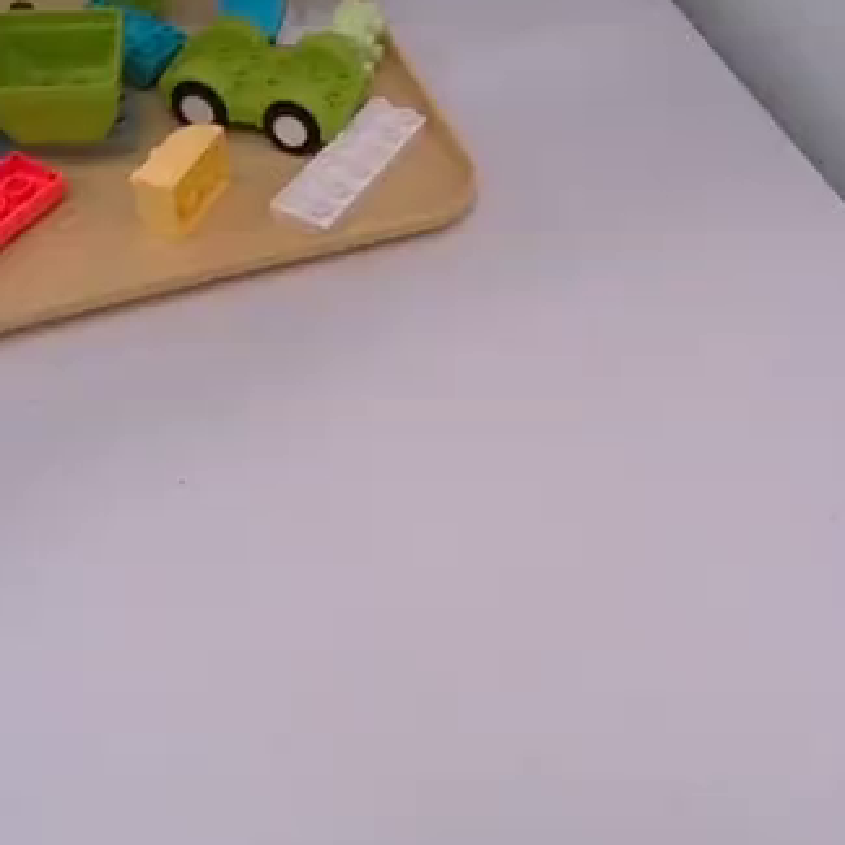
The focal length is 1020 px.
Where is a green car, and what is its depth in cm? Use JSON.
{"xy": [297, 92], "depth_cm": 49.2}
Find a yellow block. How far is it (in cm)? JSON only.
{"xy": [183, 178], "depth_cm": 45.1}
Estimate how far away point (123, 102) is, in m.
0.523
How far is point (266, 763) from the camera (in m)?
0.335
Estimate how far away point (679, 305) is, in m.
0.462
